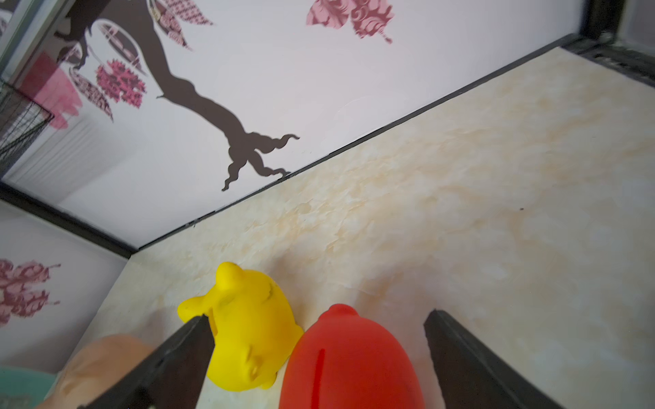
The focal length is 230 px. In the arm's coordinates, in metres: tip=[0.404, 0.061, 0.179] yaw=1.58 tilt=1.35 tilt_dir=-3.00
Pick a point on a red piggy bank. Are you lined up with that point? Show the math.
Red piggy bank: pixel (350, 358)
Spot straight below the gripper: (387, 375)
Gap right in the image ~ -0.019 m
Gap up in the image ~ 0.009 m
Image right, in the arm's axes = (cos(yaw), sin(yaw)) = (cos(1.58), sin(1.58)) = (-0.009, 1.000)
Image up, in the arm's axes = (-sin(yaw), cos(yaw)) = (-1.000, -0.009)
Move = gap right * image right + gap up * image up = -0.019 * (-0.009, 1.000) + 0.009 * (-1.000, -0.009) = (-0.009, -0.019) m
Goal = tip + move = (0.404, 0.061) + (-0.009, -0.019) = (0.395, 0.042) m
Distance to move = sqrt((-0.009)**2 + (-0.019)**2) = 0.021 m
Lined up (within 0.02 m)? 0.021 >= 0.02, so no
